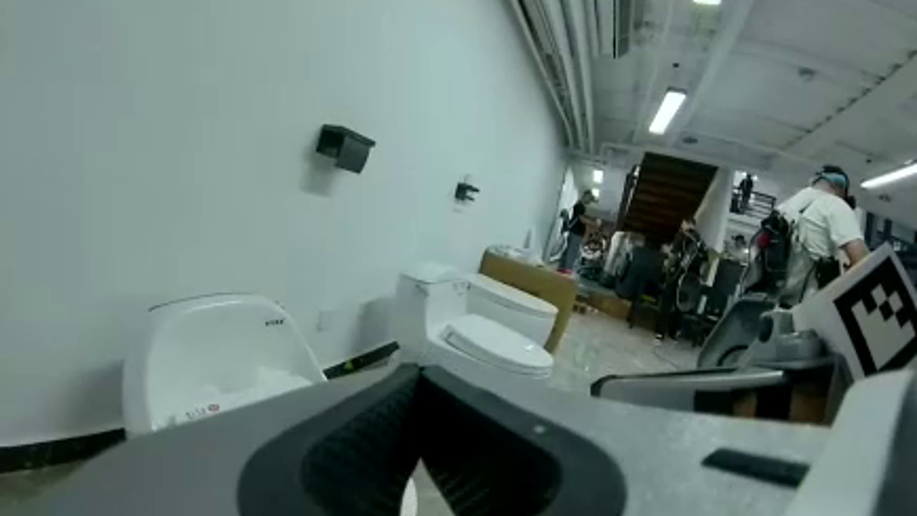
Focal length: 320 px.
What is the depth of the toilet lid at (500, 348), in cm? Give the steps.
Actual size ≈ 43.3 cm
Edge pixels: (448, 322), (548, 372)
Size in the image = sqrt((548 - 448)^2 + (372 - 322)^2) = 112 px
Depth = focal length * actual size / size in the image = 320 * 43.3 / 112 = 123.7 cm
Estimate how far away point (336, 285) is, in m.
1.25
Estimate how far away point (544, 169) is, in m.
3.76
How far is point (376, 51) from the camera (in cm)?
113.5
